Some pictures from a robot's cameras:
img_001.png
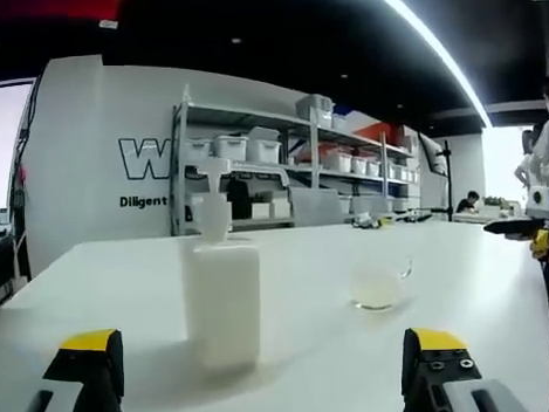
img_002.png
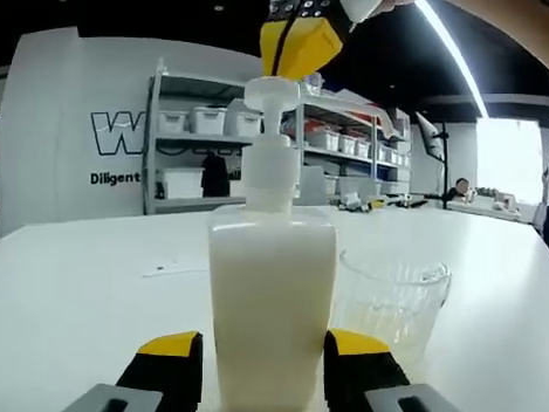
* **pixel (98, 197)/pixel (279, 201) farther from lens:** Pixel (98, 197)
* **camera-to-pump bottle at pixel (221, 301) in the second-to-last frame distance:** 0.18 metres
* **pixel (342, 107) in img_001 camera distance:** 3.80 metres
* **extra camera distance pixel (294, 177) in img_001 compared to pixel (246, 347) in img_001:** 2.84 metres
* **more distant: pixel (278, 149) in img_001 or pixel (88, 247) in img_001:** Pixel (278, 149) in img_001
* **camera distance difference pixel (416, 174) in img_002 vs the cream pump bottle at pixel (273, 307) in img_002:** 4.33 metres
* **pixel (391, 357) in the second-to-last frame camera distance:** 0.19 metres
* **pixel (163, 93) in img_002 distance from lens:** 2.15 metres
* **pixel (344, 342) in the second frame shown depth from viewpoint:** 0.09 metres
